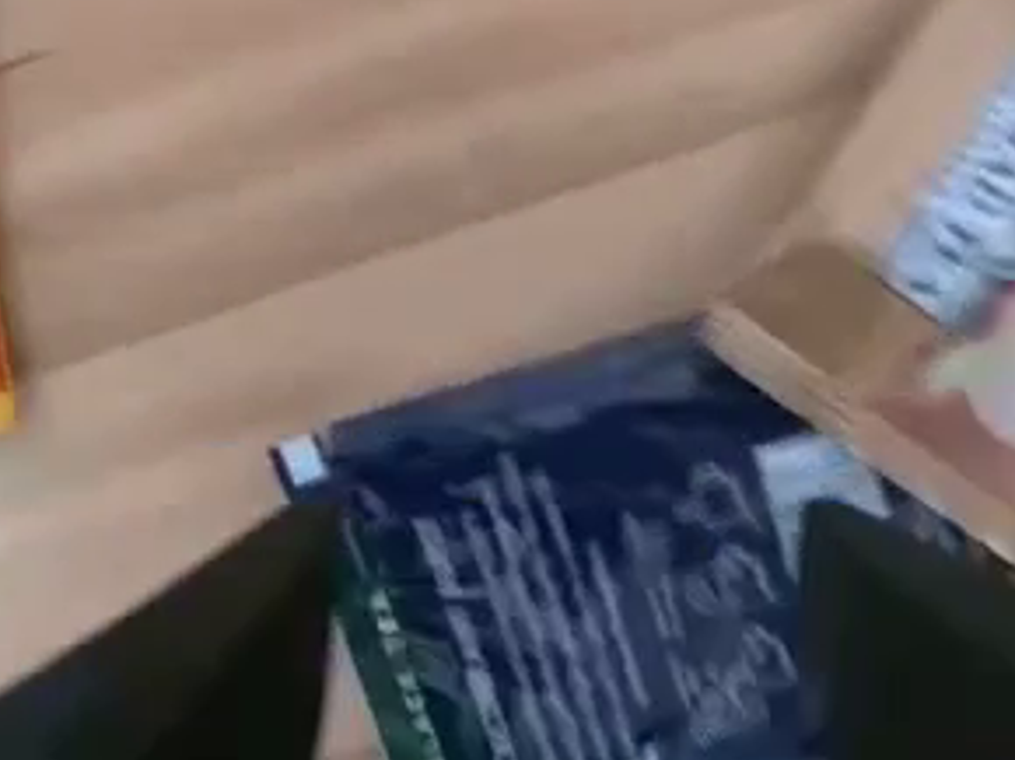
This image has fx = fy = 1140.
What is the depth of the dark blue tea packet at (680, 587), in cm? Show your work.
Physical size ≈ 6.7 cm
Endpoints: (368, 698), (916, 504)
Apparent size = √((916 − 368)² + (698 − 504)²) = 581 px
Distance = focal length × physical size / apparent size = 1140 × 6.7 / 581 = 13.1 cm
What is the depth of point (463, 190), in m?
0.129
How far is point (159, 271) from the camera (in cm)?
12.8
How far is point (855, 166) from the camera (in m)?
0.127
